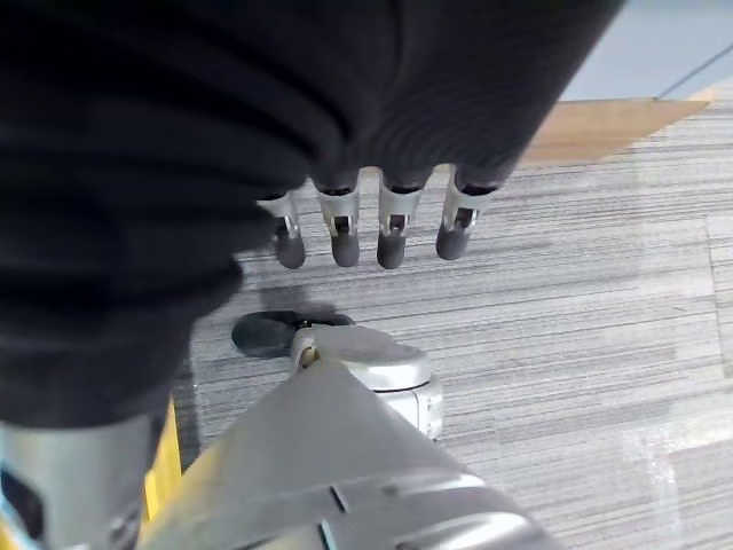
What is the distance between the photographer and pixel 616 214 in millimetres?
641

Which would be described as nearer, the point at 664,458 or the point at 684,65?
the point at 684,65

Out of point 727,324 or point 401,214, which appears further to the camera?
point 727,324

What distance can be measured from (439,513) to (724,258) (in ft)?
2.951

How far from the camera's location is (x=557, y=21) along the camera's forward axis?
6.2 centimetres

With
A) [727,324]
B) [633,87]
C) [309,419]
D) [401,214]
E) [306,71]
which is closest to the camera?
[306,71]

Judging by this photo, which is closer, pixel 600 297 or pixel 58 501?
pixel 58 501

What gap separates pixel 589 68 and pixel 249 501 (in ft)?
1.527

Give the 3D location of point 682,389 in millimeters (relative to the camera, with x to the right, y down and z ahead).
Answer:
(593, 172, 641)

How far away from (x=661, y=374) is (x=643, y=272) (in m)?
0.183

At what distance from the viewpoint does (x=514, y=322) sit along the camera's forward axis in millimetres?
613

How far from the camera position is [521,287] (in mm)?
617

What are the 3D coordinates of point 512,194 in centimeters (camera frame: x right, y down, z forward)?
(28.0, -16.8, 62.1)

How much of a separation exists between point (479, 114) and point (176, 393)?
0.564 metres

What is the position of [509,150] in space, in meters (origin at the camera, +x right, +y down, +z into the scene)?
(0.045, -0.040, 0.101)

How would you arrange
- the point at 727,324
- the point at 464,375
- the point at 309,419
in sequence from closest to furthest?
the point at 309,419 → the point at 464,375 → the point at 727,324

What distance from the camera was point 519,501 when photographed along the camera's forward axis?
1.976 feet

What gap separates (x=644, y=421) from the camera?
2.072 ft

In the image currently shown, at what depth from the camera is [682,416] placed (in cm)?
63.9

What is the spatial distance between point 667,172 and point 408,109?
824 millimetres

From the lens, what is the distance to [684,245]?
65.2 centimetres

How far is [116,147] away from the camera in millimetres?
49

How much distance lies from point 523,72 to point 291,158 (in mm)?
49
